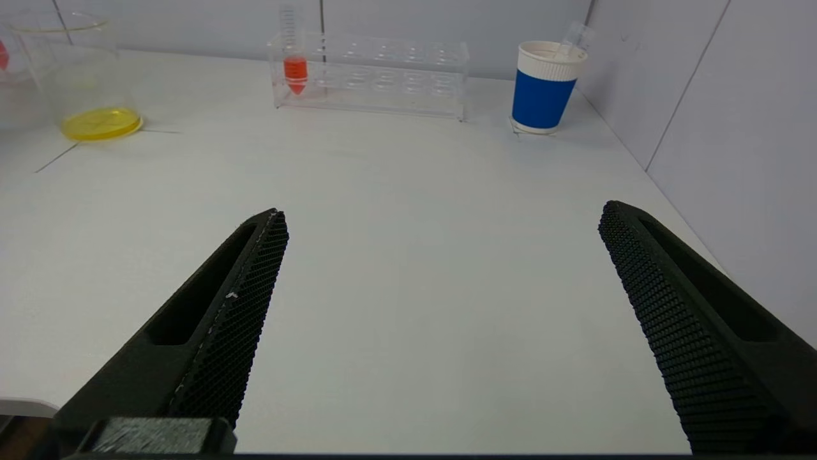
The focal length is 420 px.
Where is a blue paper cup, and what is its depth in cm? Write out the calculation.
Pixel: (546, 74)
Opposite edges: (544, 133), (554, 42)
Apparent size = sqrt((554 - 544)^2 + (133 - 42)^2) = 92 px
Physical size: about 10.9 cm
Depth = focal length * physical size / apparent size = 420 * 10.9 / 92 = 49.8 cm
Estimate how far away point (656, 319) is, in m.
0.09
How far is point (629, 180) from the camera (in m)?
0.44
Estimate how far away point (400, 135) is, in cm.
47.8
